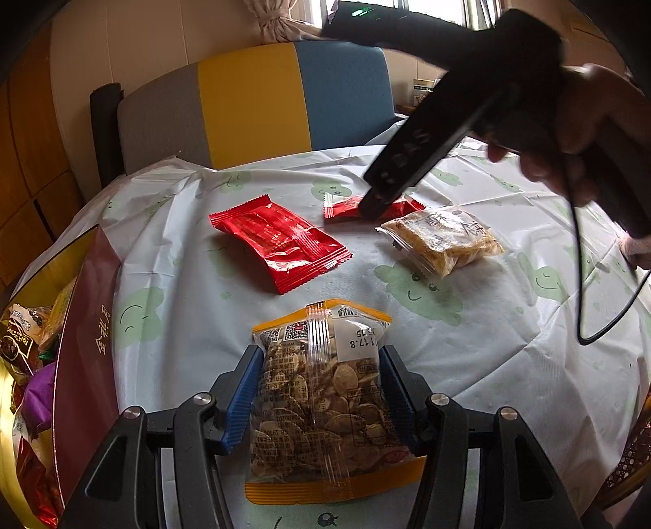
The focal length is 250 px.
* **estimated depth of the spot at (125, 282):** 6.7 in
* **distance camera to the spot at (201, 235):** 8.6 in
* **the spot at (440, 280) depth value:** 6.3 in
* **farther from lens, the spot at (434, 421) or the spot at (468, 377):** the spot at (468, 377)
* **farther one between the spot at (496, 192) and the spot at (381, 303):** the spot at (496, 192)
